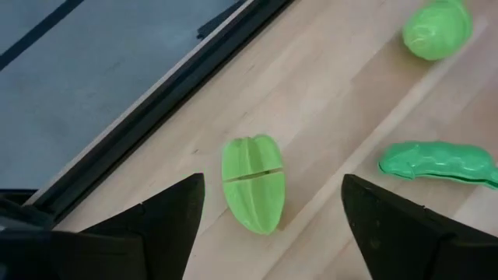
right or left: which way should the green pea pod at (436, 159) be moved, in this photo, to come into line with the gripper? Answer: left
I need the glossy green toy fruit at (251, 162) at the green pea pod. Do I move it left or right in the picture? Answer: right
